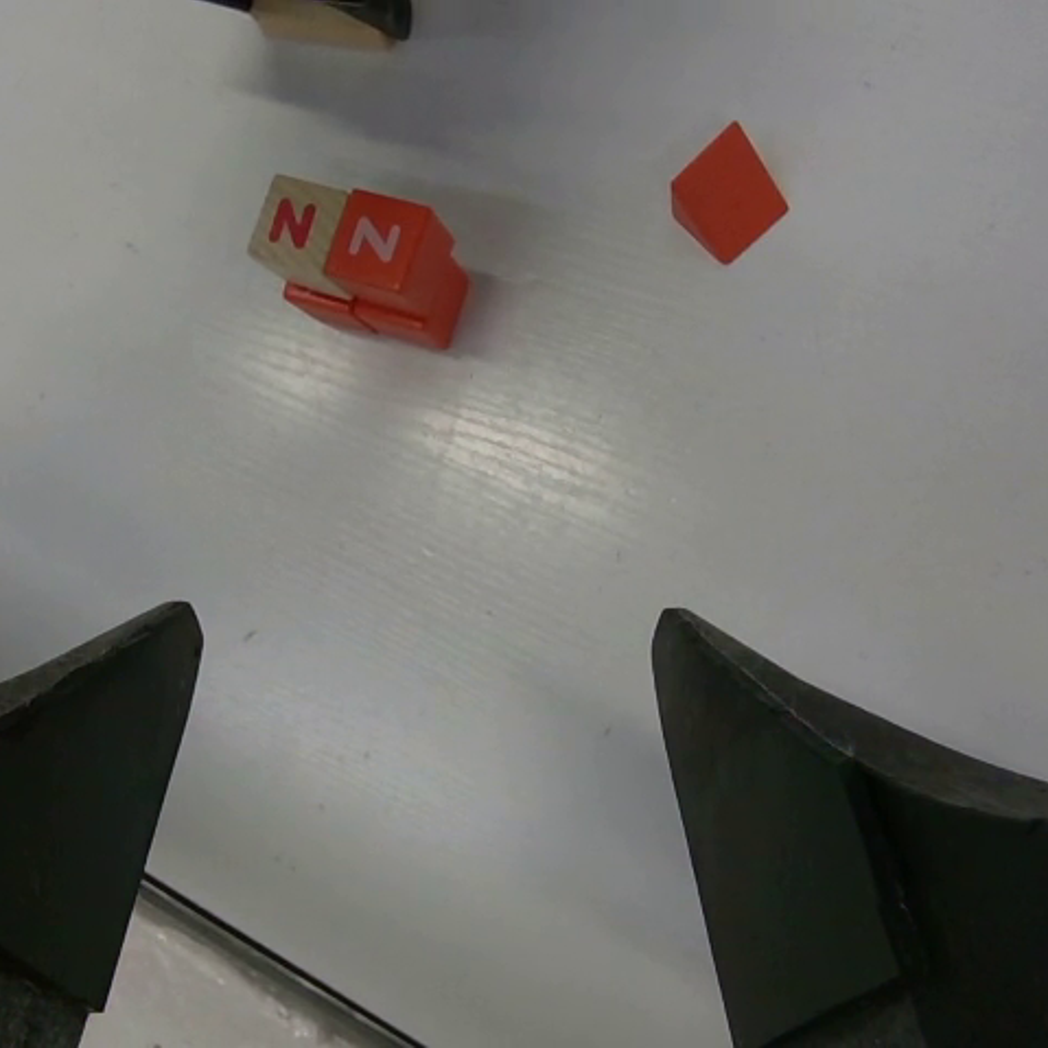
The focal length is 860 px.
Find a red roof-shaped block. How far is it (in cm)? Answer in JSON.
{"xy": [731, 193], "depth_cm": 29.3}
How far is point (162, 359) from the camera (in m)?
0.37
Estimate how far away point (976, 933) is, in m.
0.06
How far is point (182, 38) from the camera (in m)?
0.38
